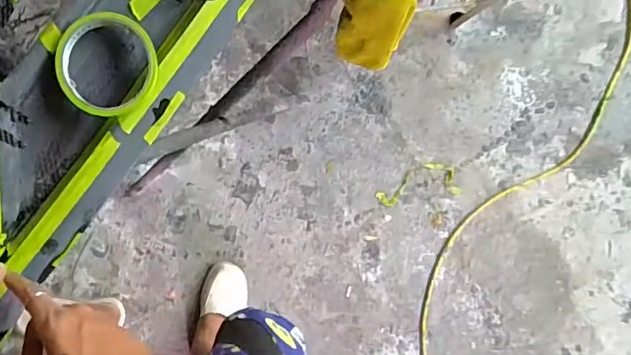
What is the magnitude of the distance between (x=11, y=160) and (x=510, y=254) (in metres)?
1.338

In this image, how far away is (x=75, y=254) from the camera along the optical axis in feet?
4.024

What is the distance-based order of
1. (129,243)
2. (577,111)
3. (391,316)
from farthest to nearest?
(577,111) > (391,316) > (129,243)

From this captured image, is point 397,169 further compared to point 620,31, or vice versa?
point 620,31

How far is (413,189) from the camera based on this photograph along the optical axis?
144.0 cm

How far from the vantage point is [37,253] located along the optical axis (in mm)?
447

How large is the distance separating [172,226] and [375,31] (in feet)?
2.697

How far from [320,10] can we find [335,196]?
2.454 feet

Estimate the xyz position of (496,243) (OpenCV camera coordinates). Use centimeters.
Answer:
(46.2, 17.3, 149.3)

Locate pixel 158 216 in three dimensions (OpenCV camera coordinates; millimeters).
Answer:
(-400, 100, 1276)

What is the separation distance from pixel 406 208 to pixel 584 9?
782 mm

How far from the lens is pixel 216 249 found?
131.3 cm

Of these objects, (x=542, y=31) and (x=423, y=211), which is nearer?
(x=423, y=211)

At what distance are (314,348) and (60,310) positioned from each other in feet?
3.427

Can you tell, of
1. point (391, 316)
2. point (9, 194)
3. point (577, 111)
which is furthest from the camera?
point (577, 111)

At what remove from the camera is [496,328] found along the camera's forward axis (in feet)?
4.822

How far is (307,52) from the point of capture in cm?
138.8

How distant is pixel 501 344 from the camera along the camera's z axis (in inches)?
57.67

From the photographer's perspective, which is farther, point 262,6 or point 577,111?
point 577,111

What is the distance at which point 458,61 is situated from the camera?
4.943 ft

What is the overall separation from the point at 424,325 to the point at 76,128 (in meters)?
1.167

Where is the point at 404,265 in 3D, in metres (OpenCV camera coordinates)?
(0.218, 0.225, 1.417)

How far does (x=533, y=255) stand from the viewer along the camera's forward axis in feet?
4.963
